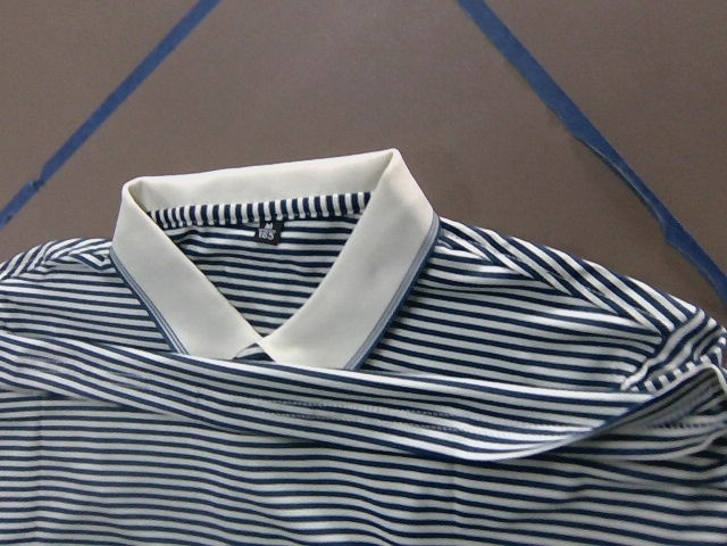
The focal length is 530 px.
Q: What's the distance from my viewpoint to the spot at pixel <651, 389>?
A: roughly 0.229 meters
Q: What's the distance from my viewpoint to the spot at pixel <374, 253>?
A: roughly 0.268 meters
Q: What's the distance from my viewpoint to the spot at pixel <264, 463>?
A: roughly 0.287 meters
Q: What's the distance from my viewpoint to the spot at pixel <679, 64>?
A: roughly 0.238 meters
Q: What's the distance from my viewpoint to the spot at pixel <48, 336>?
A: roughly 0.323 meters
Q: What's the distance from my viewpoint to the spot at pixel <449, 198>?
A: roughly 0.267 meters
